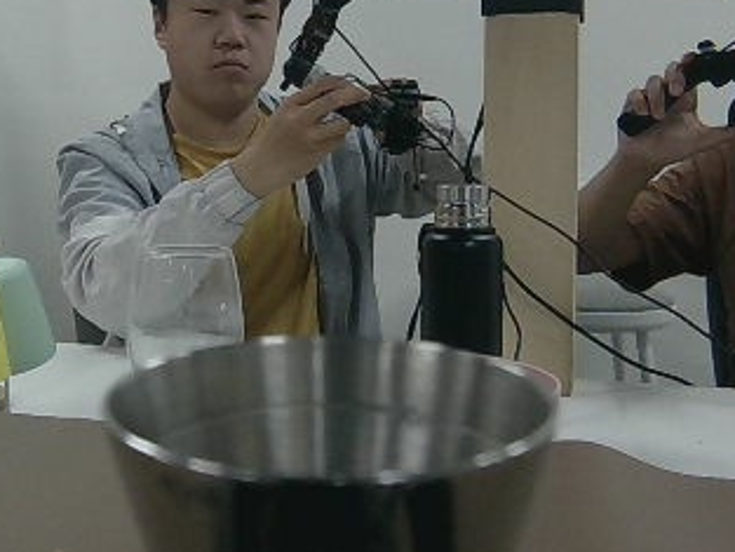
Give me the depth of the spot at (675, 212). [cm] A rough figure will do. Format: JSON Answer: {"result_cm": 157}
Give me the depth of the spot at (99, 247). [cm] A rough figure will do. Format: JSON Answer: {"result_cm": 127}
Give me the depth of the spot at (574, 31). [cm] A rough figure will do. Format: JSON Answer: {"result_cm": 114}
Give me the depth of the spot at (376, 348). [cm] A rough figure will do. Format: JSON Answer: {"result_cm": 30}
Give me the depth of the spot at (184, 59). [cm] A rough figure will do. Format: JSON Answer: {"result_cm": 136}
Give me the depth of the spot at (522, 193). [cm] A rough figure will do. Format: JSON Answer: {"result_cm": 116}
